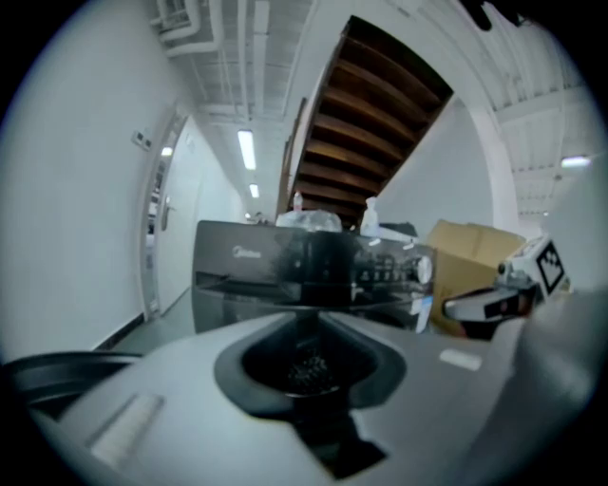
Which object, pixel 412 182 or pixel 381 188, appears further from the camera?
pixel 381 188

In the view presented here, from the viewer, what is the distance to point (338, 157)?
4.524 ft

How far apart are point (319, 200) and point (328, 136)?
924 mm

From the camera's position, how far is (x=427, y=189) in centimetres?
123.2

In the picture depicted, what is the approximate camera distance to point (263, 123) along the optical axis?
1731 millimetres

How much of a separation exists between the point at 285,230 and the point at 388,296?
24.7 cm

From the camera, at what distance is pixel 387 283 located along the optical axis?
0.865ft

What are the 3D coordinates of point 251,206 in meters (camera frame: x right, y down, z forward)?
(-1.637, -1.169, 4.169)

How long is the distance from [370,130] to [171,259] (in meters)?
2.497

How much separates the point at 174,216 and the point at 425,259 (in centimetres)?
186.6

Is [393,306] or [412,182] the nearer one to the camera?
[393,306]

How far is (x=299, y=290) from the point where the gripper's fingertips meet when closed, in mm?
129

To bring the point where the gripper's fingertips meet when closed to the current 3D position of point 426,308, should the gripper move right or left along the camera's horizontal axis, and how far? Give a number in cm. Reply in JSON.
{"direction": "right", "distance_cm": 32.3}

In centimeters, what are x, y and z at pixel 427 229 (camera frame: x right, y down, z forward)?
(132.2, -16.4, 126.8)

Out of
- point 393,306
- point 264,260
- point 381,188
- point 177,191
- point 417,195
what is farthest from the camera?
point 381,188

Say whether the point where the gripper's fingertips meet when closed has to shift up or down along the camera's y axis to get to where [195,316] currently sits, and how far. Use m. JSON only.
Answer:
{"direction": "down", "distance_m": 0.084}

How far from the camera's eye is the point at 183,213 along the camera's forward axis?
134.7cm

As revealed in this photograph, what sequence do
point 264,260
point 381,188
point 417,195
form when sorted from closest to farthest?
point 264,260 < point 417,195 < point 381,188

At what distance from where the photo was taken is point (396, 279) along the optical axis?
0.269 m

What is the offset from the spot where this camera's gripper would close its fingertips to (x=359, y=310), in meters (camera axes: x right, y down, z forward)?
(0.098, 0.075, 0.141)

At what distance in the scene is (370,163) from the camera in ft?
4.911

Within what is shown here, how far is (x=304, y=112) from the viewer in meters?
1.228

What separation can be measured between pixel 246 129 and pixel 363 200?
196.2 centimetres

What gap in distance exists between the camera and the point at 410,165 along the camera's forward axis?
137.4 cm

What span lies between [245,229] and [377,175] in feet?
6.407

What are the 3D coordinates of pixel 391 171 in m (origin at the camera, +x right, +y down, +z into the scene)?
(1.118, -0.939, 1.553)
